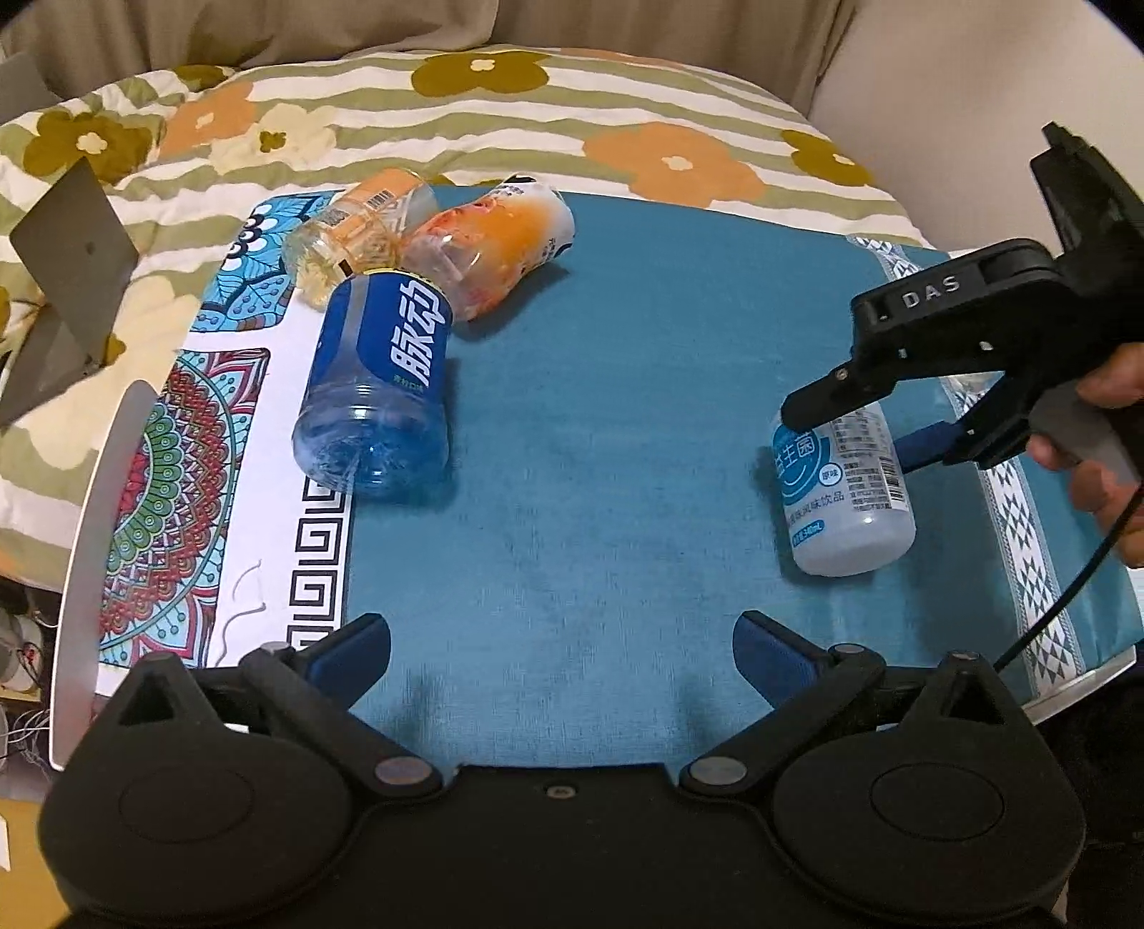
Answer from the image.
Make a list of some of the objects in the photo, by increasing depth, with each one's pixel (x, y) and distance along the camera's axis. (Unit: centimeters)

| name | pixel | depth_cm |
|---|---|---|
| blue plastic bottle | [371, 420] | 18.5 |
| clear plastic bottle | [362, 230] | 23.3 |
| clear plastic bottle | [476, 252] | 23.5 |
| floral striped blanket | [182, 156] | 62.9 |

